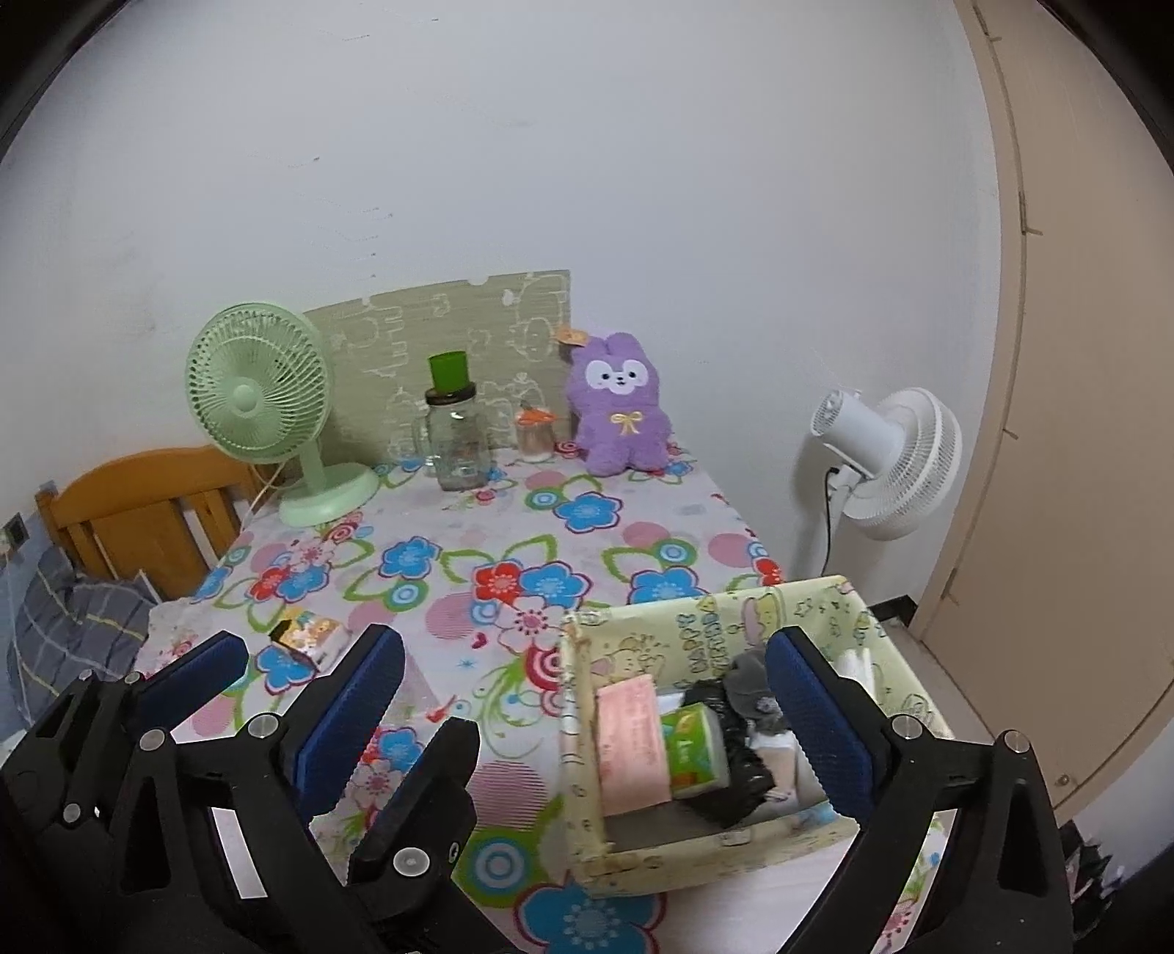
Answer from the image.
Operator: Give me the width of the purple plush bunny, please.
Robot: Approx. 12 cm
Operator: Find which of the white fan and the pale yellow fabric bin lies farther from the camera.
Robot: The white fan
Operator: Looking at this photo, what's the depth of the purple plush bunny?
Robot: Approx. 62 cm
